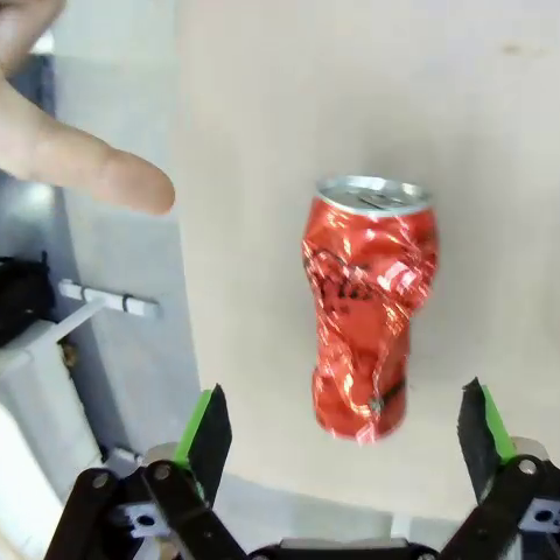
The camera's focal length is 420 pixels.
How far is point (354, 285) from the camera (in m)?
0.171
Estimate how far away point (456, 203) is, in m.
0.190
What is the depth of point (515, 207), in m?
0.183
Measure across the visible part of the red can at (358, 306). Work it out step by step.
Physical span ~ 12.6 cm
Opposite edges: (333, 435), (384, 180)
Span in pixels = sqrt((384 - 333)**2 + (435 - 180)**2) = 260 px
